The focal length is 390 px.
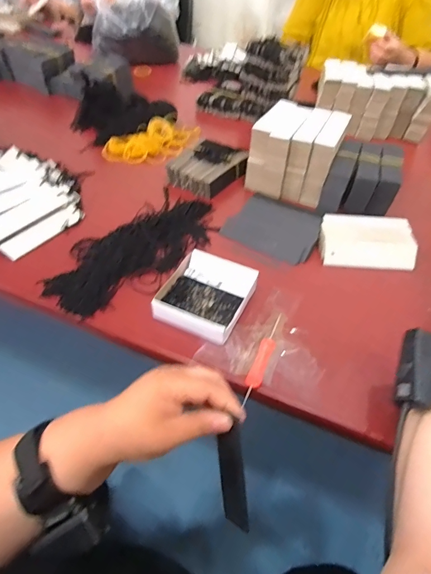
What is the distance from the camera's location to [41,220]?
0.574 metres

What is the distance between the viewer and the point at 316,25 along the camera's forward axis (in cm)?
129.9

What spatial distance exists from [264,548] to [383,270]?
0.752m

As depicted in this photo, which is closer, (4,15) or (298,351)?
(298,351)

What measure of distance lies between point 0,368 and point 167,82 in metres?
1.166

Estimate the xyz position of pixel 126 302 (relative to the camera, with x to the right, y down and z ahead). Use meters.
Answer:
(-0.112, 0.019, 0.490)

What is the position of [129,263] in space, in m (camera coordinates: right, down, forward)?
(-0.117, -0.032, 0.525)

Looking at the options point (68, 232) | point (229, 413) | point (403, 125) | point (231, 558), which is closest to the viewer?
point (229, 413)

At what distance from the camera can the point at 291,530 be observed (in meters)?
0.912

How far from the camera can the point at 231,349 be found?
44.3 centimetres

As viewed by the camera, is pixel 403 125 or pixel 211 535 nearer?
pixel 403 125

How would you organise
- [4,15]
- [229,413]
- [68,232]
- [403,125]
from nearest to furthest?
[229,413] → [68,232] → [403,125] → [4,15]

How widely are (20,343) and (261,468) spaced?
1032 mm

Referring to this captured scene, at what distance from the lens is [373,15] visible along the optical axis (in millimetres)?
1225

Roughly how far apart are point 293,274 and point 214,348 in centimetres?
17.1

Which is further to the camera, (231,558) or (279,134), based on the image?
(231,558)

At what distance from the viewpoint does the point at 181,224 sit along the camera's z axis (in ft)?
1.921

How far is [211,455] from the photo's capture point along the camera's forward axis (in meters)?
0.998

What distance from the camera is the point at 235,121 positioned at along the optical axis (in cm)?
88.7

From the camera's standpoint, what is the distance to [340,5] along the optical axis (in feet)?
4.084

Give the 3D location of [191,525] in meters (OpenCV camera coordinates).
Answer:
(-0.058, 0.587, 0.953)

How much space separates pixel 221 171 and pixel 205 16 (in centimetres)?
145.9

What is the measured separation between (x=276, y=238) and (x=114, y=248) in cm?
23.1
